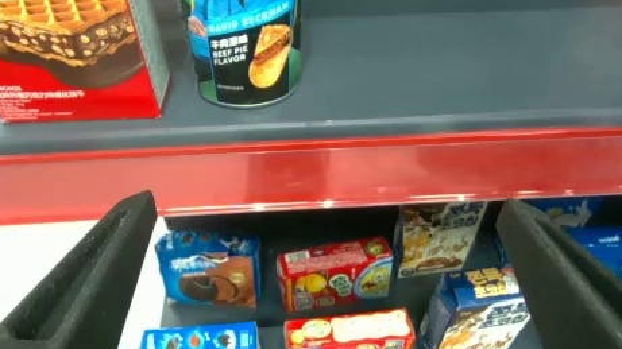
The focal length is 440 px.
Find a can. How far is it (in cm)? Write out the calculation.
Location: (242, 19)
Edges: (190, 47), (298, 47)
Span in pixels = 298 - 190 = 108 px
Physical span ≈ 6.1 cm
Distance from the camera = focal length * physical span / span in pixels = 440 * 6.1 / 108 = 24.9 cm
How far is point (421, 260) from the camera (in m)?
0.611
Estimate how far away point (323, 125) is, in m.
0.252
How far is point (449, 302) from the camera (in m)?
0.470
